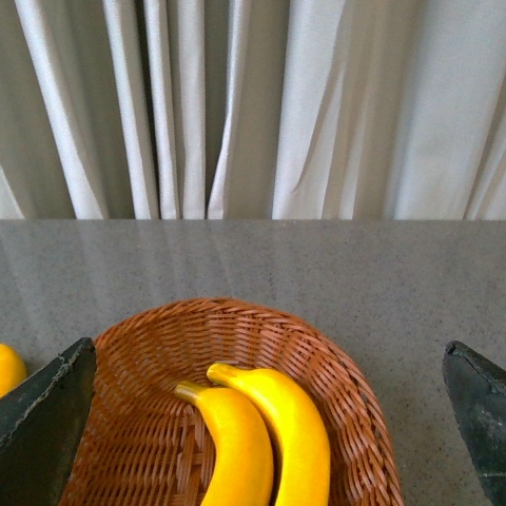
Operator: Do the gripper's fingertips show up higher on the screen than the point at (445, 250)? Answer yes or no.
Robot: No.
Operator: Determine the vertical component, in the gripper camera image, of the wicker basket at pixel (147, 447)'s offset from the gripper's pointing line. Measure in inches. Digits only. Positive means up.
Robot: -8.6
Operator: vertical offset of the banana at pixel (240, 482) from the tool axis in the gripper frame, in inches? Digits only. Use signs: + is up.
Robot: -6.9
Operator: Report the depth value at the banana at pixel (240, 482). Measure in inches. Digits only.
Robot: 10.0
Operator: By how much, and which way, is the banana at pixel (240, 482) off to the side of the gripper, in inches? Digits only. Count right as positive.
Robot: -0.2
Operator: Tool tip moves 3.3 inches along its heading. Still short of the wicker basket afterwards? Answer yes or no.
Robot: Yes.
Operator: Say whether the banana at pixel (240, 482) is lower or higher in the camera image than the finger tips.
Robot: Lower.
